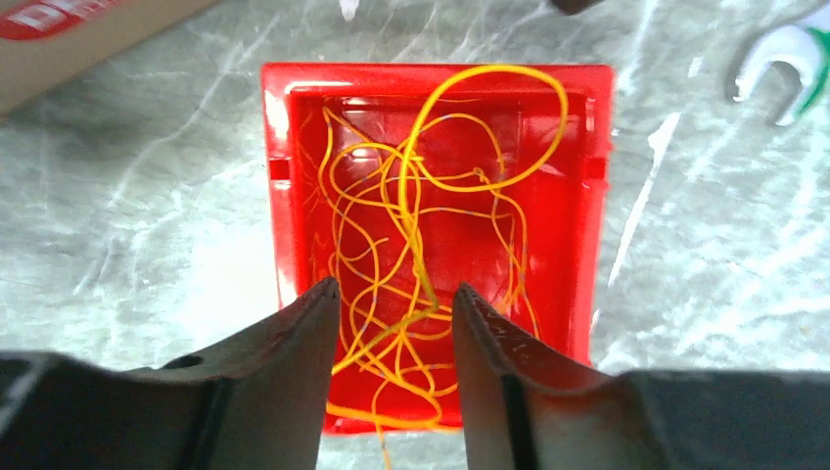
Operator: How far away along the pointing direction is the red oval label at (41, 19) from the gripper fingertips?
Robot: 6.4 cm.
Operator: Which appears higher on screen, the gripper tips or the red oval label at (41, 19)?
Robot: The red oval label at (41, 19).
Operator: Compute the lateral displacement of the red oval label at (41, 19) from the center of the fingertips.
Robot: 12.0 cm left.
